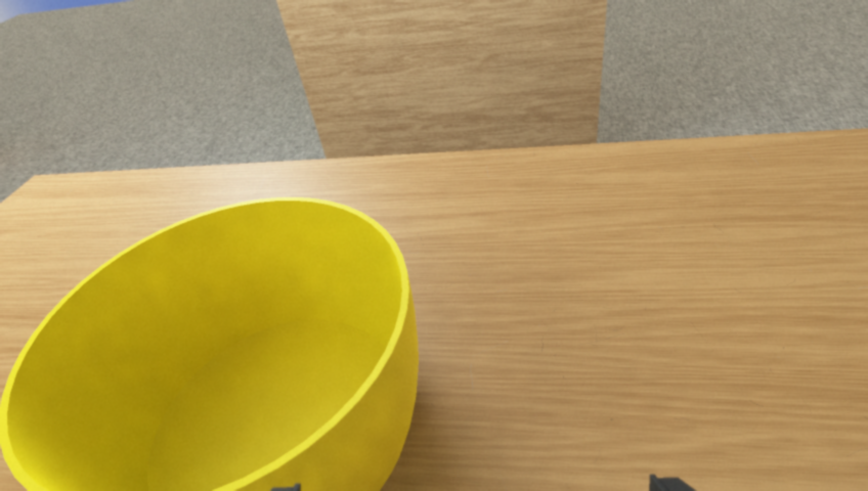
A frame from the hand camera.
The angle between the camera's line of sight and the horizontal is 40 degrees.
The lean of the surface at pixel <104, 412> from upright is 11 degrees.
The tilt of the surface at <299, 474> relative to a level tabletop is 89 degrees.
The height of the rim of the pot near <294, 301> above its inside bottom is 2.9 in.
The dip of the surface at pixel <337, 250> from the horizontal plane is 85 degrees.
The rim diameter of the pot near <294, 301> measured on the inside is 5.6 in.
